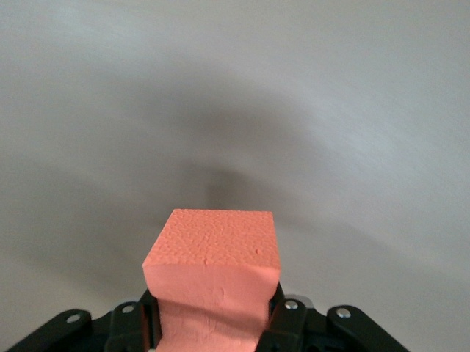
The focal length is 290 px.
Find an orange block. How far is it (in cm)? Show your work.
Pixel: (211, 265)
Opposite edges: (146, 280), (278, 280)
Size in the image = 278 - 146 = 132 px
Actual size: about 5.6 cm
Distance = focal length * actual size / size in the image = 290 * 5.6 / 132 = 12.3 cm
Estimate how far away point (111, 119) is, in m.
0.264
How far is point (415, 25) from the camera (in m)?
0.211
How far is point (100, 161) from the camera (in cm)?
27.4
